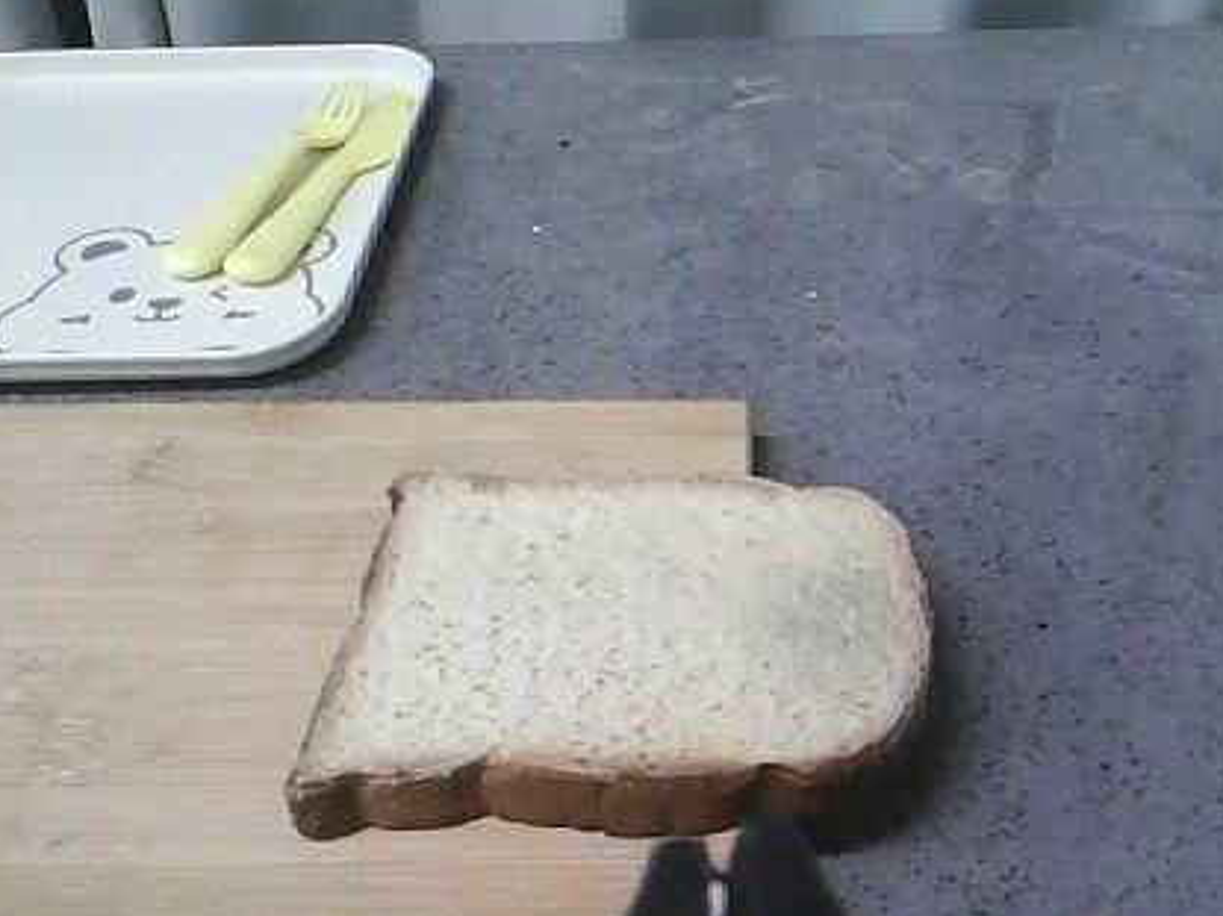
Prompt: I'd like to know the width of the bread located at (635,658). (in m)
Response: 0.135

Prompt: the depth at the bread located at (635,658)? (in m)
Response: 0.330

